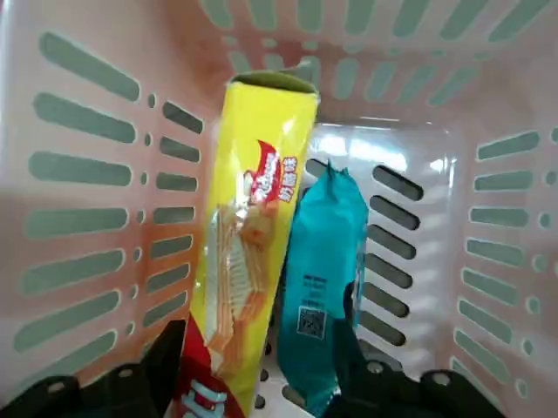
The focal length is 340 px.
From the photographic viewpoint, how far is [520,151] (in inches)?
5.86

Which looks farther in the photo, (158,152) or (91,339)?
(158,152)

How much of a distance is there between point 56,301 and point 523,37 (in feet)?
0.57

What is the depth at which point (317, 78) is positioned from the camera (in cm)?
16.5

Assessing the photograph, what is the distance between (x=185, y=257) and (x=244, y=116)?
105 millimetres

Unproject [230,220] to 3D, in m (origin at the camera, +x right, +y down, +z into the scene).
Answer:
(-0.017, 0.004, 0.116)

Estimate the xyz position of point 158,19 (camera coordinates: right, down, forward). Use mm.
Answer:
(-42, -66, 116)

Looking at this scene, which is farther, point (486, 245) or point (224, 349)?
point (486, 245)

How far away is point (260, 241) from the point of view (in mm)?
116

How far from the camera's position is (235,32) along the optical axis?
0.13m

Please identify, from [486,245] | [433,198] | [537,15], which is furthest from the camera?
[433,198]

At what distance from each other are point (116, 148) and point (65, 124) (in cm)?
2.4

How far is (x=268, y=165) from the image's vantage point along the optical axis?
4.53 inches

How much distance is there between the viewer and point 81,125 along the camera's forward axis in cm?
10.2

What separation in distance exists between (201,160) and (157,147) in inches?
2.07

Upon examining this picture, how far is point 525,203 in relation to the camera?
0.469 ft

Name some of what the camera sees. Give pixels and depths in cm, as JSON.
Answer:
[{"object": "teal packet", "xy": [323, 288], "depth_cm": 16.1}, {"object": "yellow packet", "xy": [248, 252], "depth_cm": 11.6}, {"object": "pink basket", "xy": [79, 174], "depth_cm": 10.4}]

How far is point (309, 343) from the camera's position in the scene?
6.47 inches
